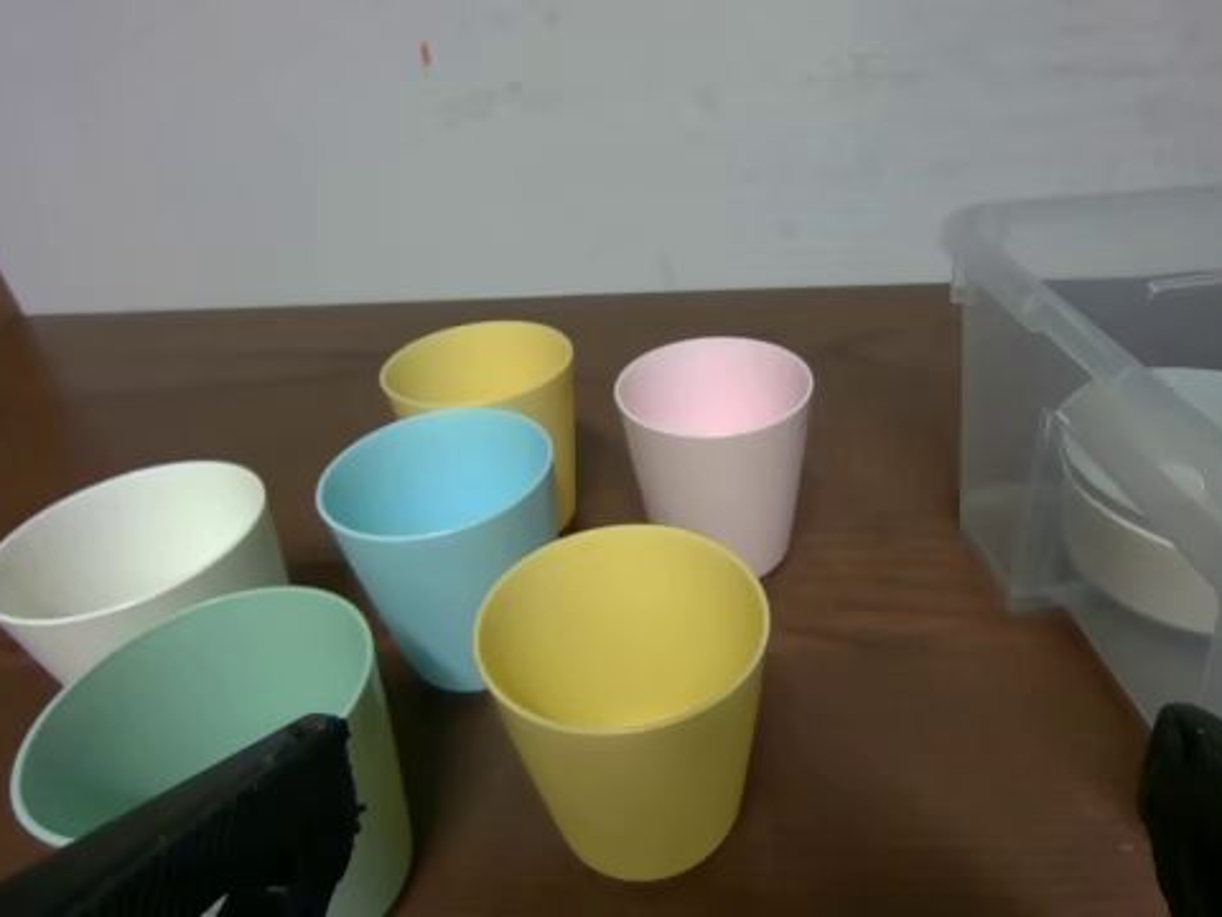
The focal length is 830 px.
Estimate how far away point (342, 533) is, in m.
0.258
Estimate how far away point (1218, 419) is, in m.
0.329
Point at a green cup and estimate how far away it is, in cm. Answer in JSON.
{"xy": [258, 661], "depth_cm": 23.3}
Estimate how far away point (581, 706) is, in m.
0.258
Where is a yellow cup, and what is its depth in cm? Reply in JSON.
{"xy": [627, 615], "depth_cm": 25.3}
